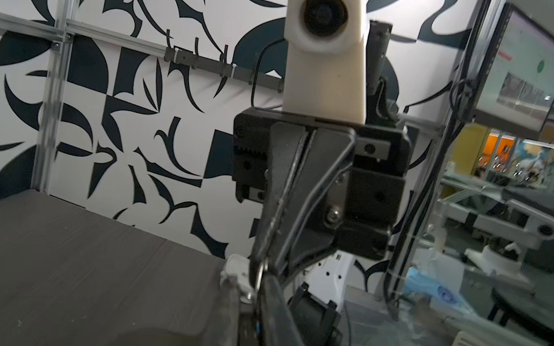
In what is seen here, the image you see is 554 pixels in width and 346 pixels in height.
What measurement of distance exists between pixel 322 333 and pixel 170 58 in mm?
644

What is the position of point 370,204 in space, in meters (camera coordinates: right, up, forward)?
(0.051, -0.015, 0.169)

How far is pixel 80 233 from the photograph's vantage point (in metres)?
0.663

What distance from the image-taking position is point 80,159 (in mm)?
790

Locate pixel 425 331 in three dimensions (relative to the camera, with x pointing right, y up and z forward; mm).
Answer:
(340, -339, 763)

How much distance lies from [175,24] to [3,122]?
486 millimetres

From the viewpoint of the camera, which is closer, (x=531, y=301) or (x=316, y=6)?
(x=316, y=6)

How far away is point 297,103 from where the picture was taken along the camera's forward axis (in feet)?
0.576

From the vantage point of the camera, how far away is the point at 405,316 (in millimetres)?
787

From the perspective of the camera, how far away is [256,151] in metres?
0.176

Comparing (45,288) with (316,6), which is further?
(45,288)

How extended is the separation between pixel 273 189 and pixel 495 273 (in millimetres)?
1321

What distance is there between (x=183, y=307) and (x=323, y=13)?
588 mm

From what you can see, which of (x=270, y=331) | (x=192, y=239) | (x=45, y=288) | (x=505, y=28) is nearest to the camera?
(x=270, y=331)

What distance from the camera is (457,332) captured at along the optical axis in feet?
2.413

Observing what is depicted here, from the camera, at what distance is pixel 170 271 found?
0.652 meters

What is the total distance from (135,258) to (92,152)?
0.344m

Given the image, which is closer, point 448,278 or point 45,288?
point 45,288

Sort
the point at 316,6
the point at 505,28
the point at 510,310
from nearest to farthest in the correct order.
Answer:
the point at 316,6, the point at 505,28, the point at 510,310

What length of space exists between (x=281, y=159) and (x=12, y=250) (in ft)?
2.267

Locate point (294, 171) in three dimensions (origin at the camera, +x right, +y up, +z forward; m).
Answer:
(0.007, 0.001, 0.134)

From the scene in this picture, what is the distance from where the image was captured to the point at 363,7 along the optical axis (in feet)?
0.389

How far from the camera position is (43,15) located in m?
0.632
